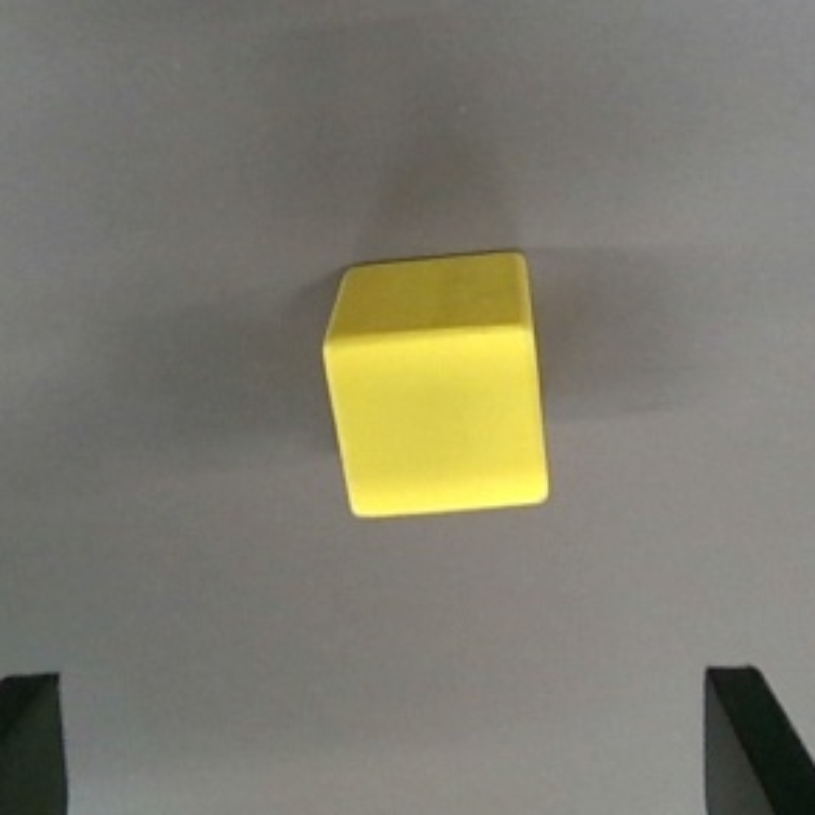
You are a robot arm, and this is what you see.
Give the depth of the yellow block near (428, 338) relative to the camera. 26.1 centimeters
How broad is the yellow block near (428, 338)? 5.0 centimeters
